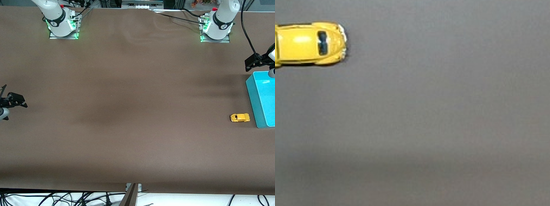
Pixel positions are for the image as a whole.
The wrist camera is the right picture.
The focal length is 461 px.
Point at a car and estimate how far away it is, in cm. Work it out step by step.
Location: (298, 44)
Edges: (296, 23), (298, 64)
Apparent size = sqrt((298 - 296)**2 + (64 - 23)**2) = 41 px
Actual size ~ 4.4 cm
Distance = focal length * actual size / apparent size = 461 * 4.4 / 41 = 49.5 cm
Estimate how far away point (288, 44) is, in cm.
50.3
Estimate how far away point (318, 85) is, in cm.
53.8
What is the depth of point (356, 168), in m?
0.555
